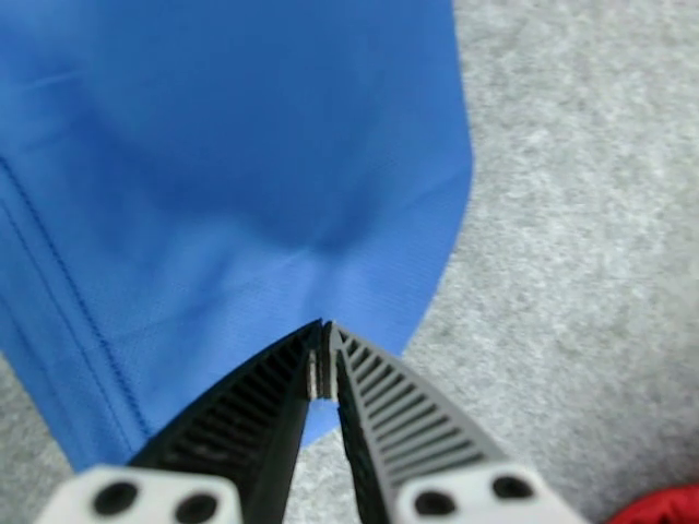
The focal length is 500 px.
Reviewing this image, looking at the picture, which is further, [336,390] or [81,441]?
[81,441]

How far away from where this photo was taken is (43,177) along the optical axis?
5.51 inches

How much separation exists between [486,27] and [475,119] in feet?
0.10

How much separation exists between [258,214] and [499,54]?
0.10 meters

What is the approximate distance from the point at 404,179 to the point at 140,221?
8.3cm

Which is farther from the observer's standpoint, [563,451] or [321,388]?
[563,451]

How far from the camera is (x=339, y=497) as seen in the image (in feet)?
0.56

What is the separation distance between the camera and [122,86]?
14.2 cm

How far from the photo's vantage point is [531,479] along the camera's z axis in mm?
75

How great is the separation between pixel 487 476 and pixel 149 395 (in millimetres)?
112

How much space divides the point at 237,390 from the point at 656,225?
0.546 feet

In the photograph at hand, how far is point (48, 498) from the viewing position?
14.8 centimetres

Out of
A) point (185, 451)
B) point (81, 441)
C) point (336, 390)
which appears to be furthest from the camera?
point (81, 441)

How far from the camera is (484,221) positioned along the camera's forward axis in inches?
6.82

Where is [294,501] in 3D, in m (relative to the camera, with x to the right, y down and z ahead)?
(-0.015, 0.081, 0.166)

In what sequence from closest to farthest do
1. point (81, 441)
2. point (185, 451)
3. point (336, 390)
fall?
point (185, 451), point (336, 390), point (81, 441)

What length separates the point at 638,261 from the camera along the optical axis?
0.18m

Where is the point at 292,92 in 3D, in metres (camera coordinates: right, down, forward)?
(-0.015, -0.050, 0.152)

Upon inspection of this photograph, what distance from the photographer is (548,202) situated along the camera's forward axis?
0.18 m

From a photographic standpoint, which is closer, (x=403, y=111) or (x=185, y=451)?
(x=185, y=451)

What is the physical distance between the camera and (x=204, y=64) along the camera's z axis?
0.15 m

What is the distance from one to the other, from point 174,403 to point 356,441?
3.12 inches

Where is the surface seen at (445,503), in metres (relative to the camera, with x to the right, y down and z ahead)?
(0.015, 0.036, 0.073)
